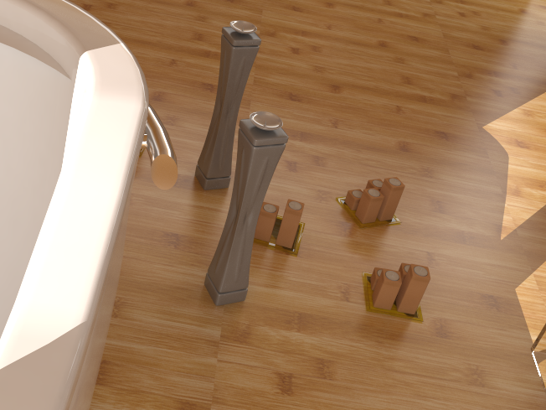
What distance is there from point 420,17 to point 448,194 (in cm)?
149

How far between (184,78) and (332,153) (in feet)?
1.96

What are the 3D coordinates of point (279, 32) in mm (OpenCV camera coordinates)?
(26, -711, 3037)

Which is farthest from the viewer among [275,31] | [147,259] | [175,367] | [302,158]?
[275,31]

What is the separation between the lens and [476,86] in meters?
3.01

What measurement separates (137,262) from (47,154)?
583 mm

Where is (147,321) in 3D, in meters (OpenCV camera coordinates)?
(-0.28, 0.26, 1.63)

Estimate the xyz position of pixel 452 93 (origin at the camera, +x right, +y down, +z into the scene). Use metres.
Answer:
(0.70, -0.44, 2.91)

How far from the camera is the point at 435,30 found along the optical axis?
3.42 metres

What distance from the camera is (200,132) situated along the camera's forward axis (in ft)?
7.53

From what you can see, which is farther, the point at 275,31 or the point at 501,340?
the point at 275,31

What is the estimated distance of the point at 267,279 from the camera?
1825 mm

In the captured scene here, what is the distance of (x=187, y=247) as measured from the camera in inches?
72.9

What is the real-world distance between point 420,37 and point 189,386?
7.46ft

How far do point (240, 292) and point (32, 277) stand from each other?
925 mm

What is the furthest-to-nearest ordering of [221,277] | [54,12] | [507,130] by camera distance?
[507,130], [221,277], [54,12]

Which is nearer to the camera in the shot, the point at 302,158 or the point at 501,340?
the point at 501,340

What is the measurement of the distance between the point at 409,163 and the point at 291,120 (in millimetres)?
412

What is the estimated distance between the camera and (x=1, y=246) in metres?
1.35

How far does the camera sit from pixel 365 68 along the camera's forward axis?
2931 mm

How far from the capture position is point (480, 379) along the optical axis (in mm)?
1715

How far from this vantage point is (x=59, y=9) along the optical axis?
1.19m

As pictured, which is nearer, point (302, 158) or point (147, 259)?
point (147, 259)
